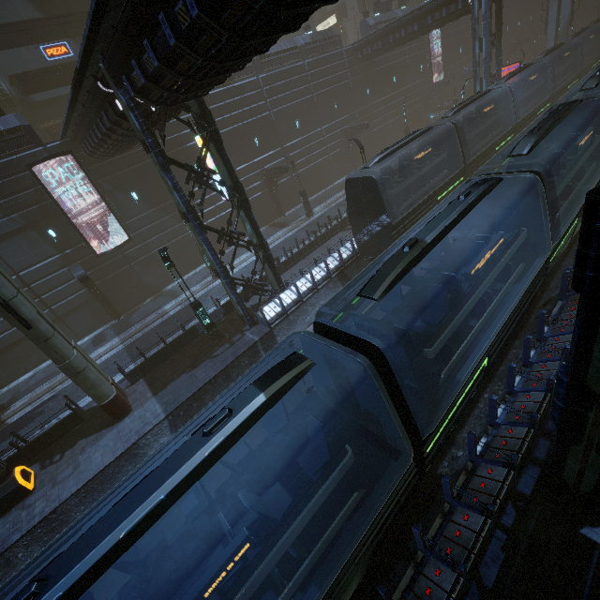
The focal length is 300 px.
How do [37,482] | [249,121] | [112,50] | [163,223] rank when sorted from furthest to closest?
[249,121] > [163,223] > [37,482] > [112,50]

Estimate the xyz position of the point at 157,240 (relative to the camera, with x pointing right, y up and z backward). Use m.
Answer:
(-11.63, 4.87, -24.56)

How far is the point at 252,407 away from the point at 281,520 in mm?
2053

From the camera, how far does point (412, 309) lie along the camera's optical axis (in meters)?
8.34

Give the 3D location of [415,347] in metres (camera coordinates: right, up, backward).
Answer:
(2.50, -1.02, -6.48)

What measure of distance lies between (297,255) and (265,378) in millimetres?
16180

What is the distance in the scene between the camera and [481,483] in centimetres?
677

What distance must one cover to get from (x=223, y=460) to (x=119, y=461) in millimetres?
9334

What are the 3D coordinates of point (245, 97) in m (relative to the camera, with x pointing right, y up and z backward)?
(-4.86, 18.00, -26.61)

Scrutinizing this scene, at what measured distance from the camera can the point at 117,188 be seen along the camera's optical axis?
73.0 ft

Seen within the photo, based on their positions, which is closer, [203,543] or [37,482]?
[203,543]

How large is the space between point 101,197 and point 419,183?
73.1ft

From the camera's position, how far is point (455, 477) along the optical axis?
7.74m

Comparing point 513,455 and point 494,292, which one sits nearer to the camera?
point 513,455

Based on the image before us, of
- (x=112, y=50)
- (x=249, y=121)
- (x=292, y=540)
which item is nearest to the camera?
(x=292, y=540)

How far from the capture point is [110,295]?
2341 centimetres

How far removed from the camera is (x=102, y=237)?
22125 mm

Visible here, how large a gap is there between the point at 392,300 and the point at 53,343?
12.4m

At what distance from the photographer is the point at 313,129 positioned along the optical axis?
32500 mm

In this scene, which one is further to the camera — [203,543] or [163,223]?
[163,223]

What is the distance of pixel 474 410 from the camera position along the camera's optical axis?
9453 mm

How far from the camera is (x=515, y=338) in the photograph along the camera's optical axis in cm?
1111

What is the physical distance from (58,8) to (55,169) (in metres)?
16.8
